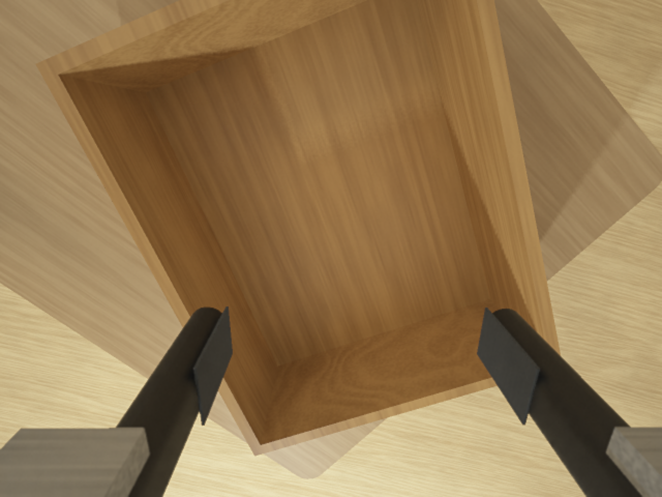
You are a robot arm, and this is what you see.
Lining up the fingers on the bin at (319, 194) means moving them 15 millimetres to the left and 11 millimetres up.
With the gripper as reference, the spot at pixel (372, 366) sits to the right.
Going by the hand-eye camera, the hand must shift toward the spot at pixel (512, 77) up.
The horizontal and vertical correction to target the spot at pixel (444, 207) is 82 millimetres to the right and 1 millimetre up.
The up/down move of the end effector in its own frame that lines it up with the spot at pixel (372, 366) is 113 millimetres down.
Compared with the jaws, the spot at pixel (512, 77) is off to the right.
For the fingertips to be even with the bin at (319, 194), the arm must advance 170 millimetres.
